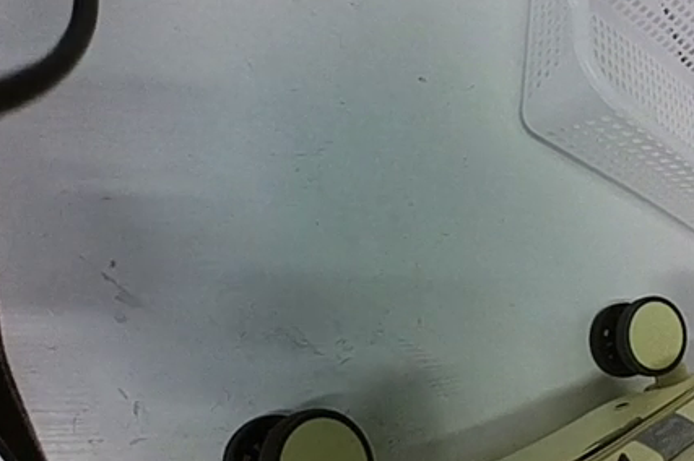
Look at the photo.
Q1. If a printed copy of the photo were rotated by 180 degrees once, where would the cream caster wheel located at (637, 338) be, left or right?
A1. Left.

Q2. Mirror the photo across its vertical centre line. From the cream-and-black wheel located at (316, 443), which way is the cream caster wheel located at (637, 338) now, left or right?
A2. Left.

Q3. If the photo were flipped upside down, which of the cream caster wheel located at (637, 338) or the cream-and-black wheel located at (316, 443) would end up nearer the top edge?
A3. The cream-and-black wheel.

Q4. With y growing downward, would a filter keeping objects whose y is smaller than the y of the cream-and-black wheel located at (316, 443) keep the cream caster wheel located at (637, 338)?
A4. Yes.

